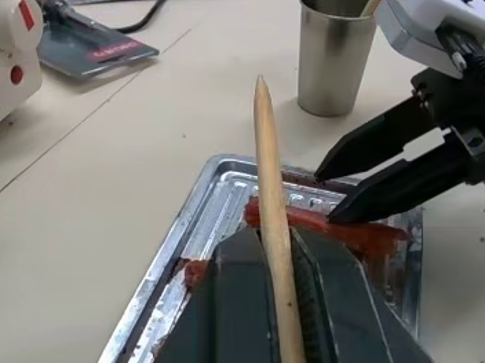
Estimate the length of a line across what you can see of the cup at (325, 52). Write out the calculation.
Physical size: about 5.4 cm
Endpoints: (299, 51), (368, 54)
Apparent size = sqrt((368 - 299)^2 + (54 - 51)^2) = 69 px
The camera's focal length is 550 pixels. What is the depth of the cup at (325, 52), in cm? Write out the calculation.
Distance from the camera = focal length * physical size / apparent size = 550 * 5.4 / 69 = 43.0 cm
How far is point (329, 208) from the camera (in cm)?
34.2
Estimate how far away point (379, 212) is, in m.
0.30
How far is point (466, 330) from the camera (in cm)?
29.6
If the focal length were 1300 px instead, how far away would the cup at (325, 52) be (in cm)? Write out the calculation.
Distance from the camera = focal length * physical size / apparent size = 1300 * 5.4 / 69 = 101.7 cm
